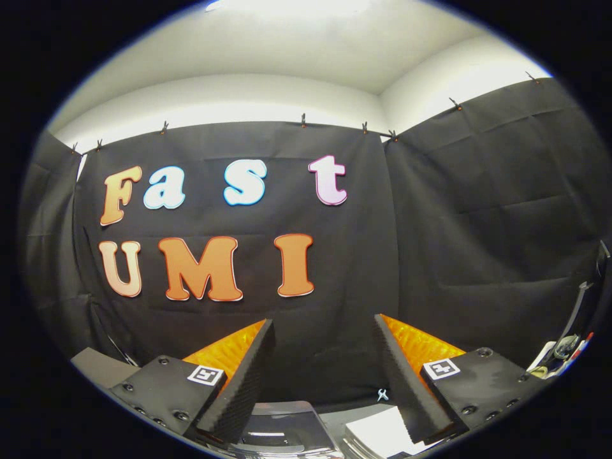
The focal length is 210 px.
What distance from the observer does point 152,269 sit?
30.22 inches

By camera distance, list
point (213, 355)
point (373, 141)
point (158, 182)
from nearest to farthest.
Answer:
point (213, 355) → point (158, 182) → point (373, 141)

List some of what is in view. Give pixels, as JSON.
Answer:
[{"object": "small clip", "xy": [382, 394]}]

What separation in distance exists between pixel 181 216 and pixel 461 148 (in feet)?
4.440

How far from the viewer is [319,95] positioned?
128.6 cm

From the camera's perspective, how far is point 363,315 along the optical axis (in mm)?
941

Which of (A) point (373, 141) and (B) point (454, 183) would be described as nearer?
(B) point (454, 183)

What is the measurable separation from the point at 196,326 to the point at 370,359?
3.090ft

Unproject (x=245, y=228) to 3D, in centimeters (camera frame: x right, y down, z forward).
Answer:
(-26.7, -0.6, 89.8)

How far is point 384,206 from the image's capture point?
3.512 feet

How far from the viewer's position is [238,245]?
0.878 metres

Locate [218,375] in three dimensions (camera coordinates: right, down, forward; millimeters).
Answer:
(-40, 71, 63)

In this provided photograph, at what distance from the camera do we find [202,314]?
805 mm

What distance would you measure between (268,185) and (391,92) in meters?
1.549

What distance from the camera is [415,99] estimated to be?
1.126 m

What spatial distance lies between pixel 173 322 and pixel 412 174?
1529 millimetres

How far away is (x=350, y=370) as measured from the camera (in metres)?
0.892

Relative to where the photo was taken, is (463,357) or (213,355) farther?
(213,355)
